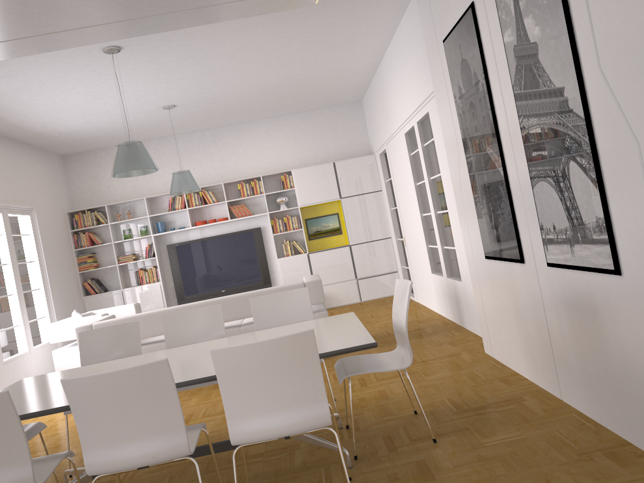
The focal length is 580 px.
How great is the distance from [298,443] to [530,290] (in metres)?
1.84

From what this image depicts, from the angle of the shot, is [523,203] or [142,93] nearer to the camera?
[523,203]

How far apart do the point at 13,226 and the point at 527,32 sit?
7.31 meters

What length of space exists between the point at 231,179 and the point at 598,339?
26.3 feet

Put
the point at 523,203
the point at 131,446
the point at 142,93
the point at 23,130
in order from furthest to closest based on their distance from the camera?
the point at 23,130 > the point at 142,93 > the point at 523,203 > the point at 131,446

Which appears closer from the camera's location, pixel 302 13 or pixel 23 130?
pixel 302 13

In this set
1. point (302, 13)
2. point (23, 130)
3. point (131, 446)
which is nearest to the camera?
point (131, 446)

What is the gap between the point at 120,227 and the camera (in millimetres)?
10090

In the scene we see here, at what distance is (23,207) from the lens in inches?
323

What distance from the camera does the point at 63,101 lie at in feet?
23.0

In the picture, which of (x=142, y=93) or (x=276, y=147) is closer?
(x=142, y=93)

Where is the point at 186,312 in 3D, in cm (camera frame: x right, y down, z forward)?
(-108, 57, 462)

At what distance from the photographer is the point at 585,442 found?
3033 millimetres

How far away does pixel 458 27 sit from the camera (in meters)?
4.13

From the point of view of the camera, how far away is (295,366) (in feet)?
8.60

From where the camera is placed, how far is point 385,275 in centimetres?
1000

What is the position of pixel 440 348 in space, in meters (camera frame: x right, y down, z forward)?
(1.15, 1.04, 5.63)

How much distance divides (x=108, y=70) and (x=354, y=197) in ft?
15.9

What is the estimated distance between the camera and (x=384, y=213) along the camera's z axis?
9985 mm

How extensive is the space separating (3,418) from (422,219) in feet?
18.6

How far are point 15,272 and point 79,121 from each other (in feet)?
7.30

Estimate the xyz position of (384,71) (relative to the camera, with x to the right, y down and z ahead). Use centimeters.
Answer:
(86, -235, 790)

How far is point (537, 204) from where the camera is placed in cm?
341
